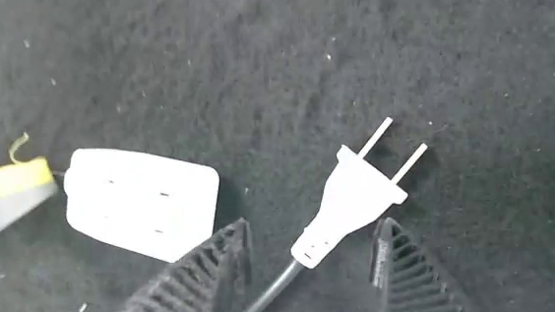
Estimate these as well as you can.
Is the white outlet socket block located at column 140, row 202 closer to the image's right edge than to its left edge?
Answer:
No.
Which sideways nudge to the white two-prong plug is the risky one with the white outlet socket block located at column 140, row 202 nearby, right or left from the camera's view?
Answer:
Left.
